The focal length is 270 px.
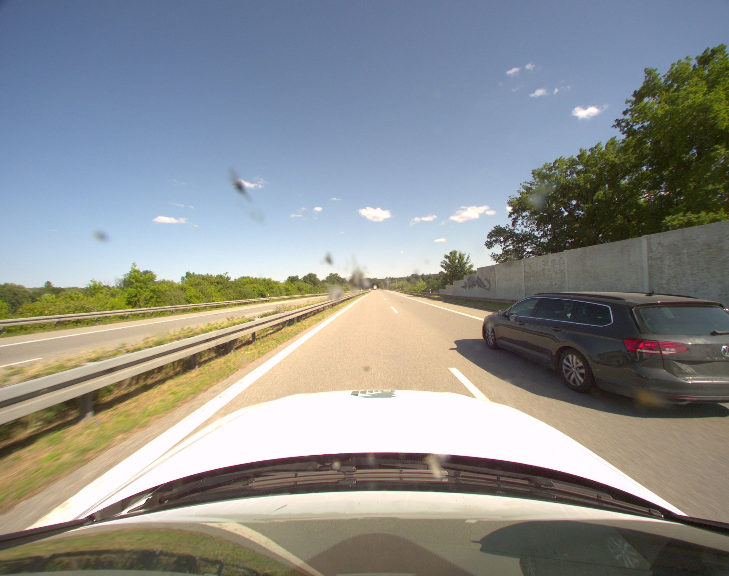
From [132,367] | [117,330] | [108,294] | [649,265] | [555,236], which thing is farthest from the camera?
[555,236]

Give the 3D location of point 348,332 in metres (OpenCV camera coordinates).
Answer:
(-0.72, 1.60, 9.50)

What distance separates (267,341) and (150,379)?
3.40 metres

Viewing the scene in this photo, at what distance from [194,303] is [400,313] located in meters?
24.8

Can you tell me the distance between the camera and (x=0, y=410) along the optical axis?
7.57 ft

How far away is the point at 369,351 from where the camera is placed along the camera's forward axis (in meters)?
6.60

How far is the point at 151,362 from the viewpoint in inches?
151

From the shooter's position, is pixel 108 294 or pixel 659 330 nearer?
pixel 659 330

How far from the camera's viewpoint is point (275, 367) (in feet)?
17.7

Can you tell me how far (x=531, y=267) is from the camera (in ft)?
56.6

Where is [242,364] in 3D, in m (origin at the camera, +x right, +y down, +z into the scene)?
(-2.61, 1.59, 5.61)

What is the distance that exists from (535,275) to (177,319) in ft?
77.0

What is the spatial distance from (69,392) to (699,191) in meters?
33.4

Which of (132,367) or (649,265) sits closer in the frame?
(132,367)

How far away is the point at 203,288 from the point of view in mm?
32352

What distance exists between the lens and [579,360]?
3850mm

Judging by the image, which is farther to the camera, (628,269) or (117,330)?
(117,330)

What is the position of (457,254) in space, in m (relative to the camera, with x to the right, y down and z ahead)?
(14.06, -4.97, 43.62)

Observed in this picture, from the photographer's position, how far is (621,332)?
331 centimetres

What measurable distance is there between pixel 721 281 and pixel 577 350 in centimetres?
861

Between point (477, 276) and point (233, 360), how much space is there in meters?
24.4

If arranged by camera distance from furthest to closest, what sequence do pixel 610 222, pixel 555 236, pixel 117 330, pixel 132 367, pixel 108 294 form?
pixel 555 236, pixel 610 222, pixel 108 294, pixel 117 330, pixel 132 367

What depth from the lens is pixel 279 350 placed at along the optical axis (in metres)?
6.87
